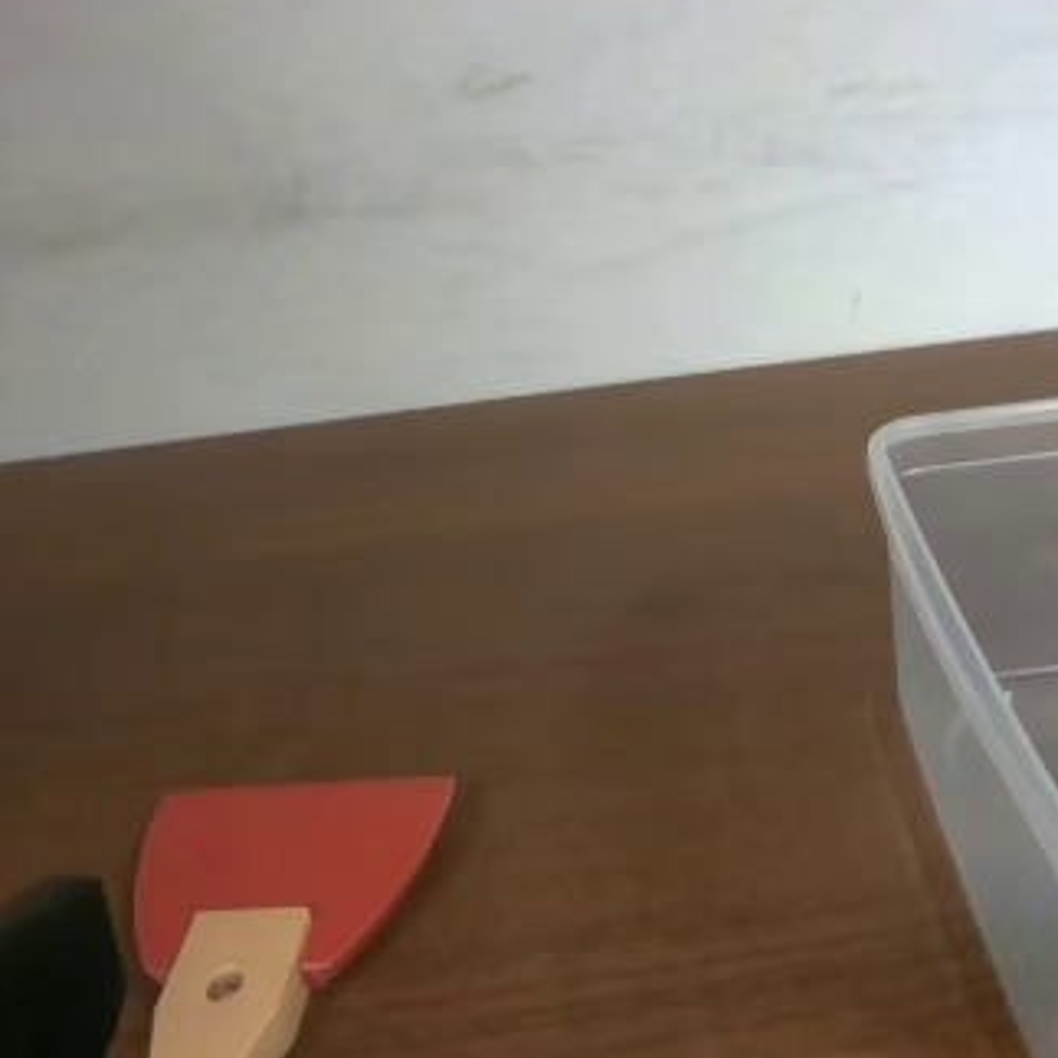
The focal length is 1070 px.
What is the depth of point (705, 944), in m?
0.289
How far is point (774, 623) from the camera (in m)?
0.408
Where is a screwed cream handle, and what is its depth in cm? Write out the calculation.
Position in the image: (237, 990)
Endpoints: (155, 1009), (293, 1037)
Apparent size = √((293 - 155)² + (1037 - 1009)²) = 141 px
Real size ≈ 3.6 cm
Distance = focal length × real size / apparent size = 1070 × 3.6 / 141 = 27.3 cm
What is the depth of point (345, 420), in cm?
62.3
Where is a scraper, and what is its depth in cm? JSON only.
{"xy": [280, 863], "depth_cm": 31.2}
